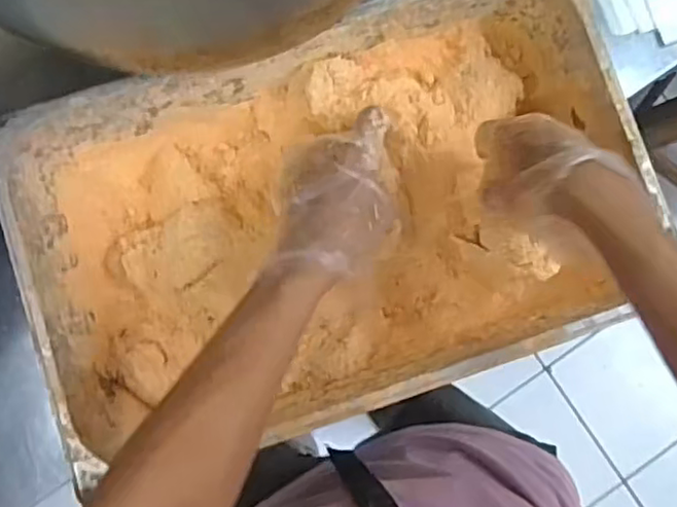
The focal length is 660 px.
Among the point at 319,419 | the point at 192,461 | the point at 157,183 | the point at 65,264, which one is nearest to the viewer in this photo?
the point at 192,461

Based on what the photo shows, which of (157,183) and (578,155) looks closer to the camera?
(578,155)

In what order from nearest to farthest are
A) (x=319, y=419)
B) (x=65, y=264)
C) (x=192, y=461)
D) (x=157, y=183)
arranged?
(x=192, y=461), (x=319, y=419), (x=65, y=264), (x=157, y=183)

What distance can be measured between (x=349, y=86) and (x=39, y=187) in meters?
0.29

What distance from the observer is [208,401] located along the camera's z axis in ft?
1.33

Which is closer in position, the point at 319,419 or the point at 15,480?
the point at 319,419

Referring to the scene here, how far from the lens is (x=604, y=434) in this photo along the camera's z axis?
1.57 metres

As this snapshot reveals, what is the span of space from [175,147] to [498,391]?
3.844 feet

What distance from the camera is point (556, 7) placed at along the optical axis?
0.58 meters

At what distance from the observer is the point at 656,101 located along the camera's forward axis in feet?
5.08

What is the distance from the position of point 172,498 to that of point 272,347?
108mm

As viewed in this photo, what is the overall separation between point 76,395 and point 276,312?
8.79 inches

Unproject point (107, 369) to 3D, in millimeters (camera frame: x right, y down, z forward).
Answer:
(-211, 105, 618)

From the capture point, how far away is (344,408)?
53.5 cm

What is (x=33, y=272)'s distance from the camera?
1.820 ft

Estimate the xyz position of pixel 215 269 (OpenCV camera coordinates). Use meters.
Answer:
(-0.111, 0.014, 0.604)

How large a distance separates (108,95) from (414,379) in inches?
13.71

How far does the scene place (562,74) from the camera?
0.62 m

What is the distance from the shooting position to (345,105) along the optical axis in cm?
59.7

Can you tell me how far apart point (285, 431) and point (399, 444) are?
0.12 m

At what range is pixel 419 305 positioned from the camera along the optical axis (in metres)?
0.67

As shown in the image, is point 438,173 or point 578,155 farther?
point 438,173

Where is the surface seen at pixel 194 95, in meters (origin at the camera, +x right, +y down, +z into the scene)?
(-0.130, -0.145, 0.598)
